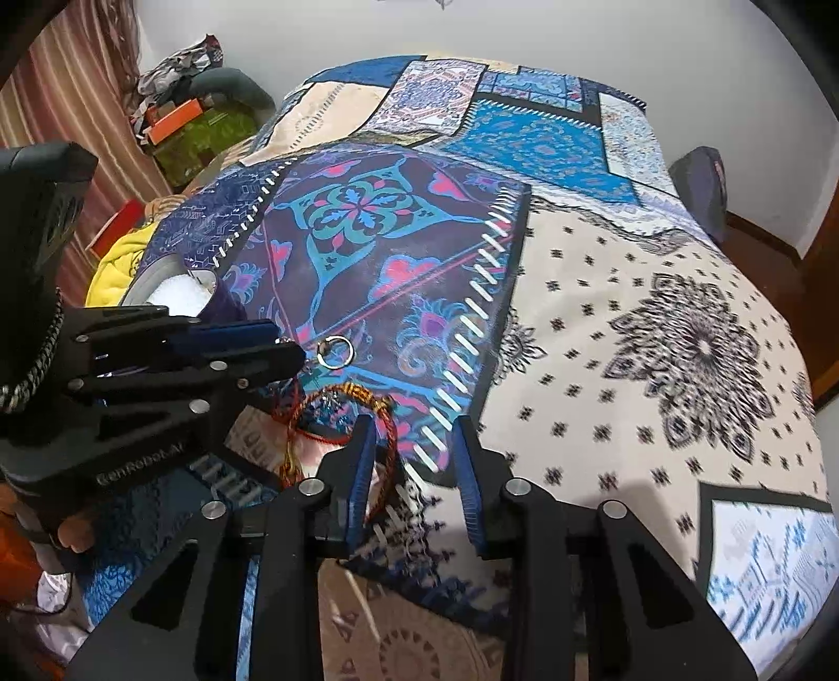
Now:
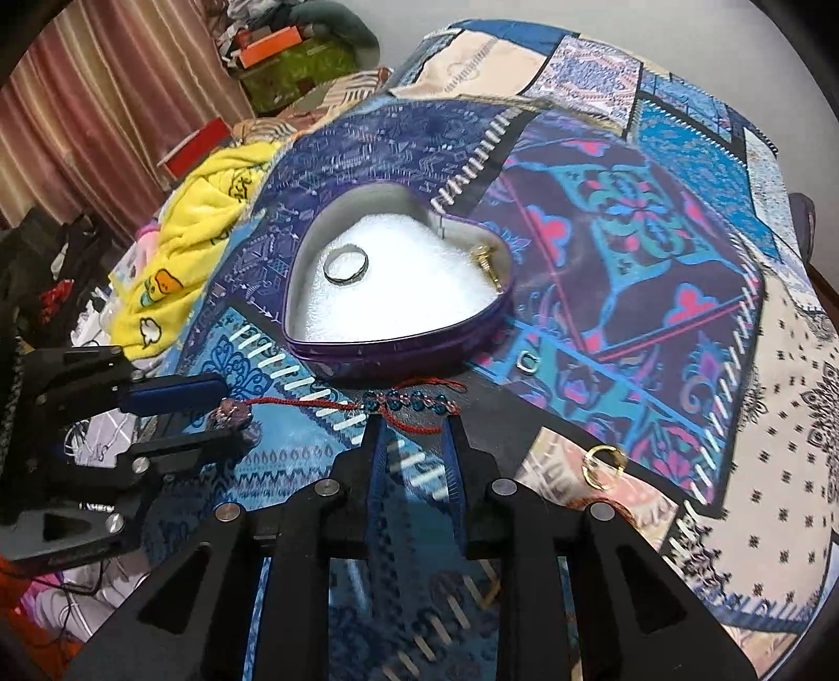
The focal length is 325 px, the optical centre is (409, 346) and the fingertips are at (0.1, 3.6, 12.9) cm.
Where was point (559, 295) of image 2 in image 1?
[278, 304]
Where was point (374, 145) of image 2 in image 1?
[194, 222]
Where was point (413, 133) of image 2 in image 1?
[220, 204]
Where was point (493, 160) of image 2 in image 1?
[260, 210]
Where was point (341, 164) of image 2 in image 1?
[171, 243]
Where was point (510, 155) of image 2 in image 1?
[271, 202]
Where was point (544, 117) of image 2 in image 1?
[313, 156]
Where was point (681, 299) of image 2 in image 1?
[388, 271]
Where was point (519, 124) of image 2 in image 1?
[286, 172]
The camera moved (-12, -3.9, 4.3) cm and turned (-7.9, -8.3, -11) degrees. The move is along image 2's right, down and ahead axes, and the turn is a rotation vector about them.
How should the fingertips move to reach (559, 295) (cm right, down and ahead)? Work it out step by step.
In image 1: (278, 304)
Lens distortion: too large to triangulate
Estimated depth ≈ 15.0 cm
Right of the camera ≈ 7.6 cm
Down from the camera ≈ -2.6 cm
From the fingertips = (right, down, depth) - fingertips = (7.6, -2.6, 15.0) - (0.1, 3.6, 12.9) = (7.5, -6.2, 2.1) cm
If I closed now, would that point be between the fingertips? no
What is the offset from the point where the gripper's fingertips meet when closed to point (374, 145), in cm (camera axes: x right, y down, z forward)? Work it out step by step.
In image 1: (194, 222)
Lens distortion: too large to triangulate
Estimated depth ≈ 21.7 cm
Right of the camera ≈ -2.7 cm
Down from the camera ≈ -15.7 cm
From the fingertips = (right, down, depth) - fingertips = (-2.7, -15.7, 21.7) - (0.1, 3.6, 12.9) = (-2.8, -19.3, 8.8) cm
If I closed now, would that point be between the fingertips? no
